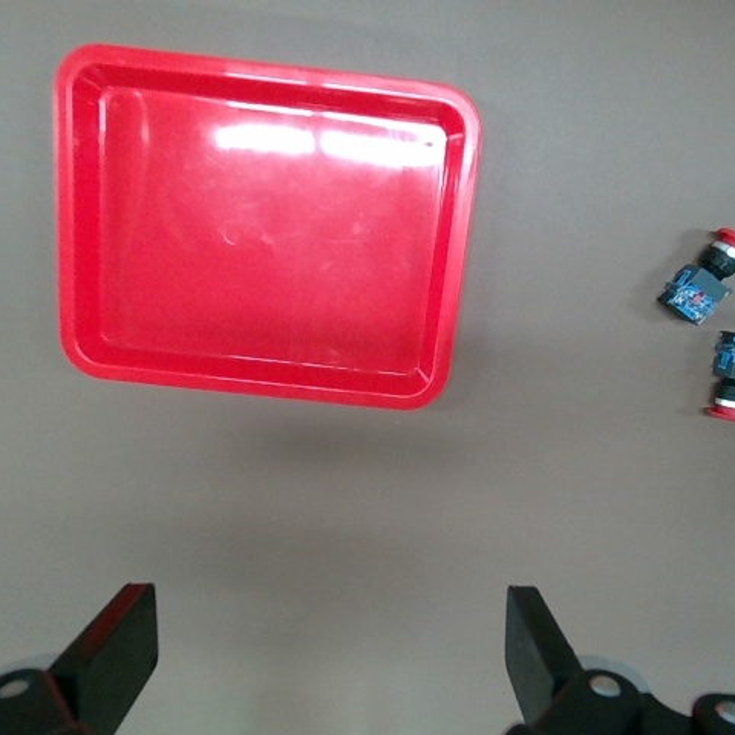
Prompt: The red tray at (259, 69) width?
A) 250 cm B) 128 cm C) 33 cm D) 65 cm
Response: C

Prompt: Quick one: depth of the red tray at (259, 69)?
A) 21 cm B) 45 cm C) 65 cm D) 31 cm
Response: B

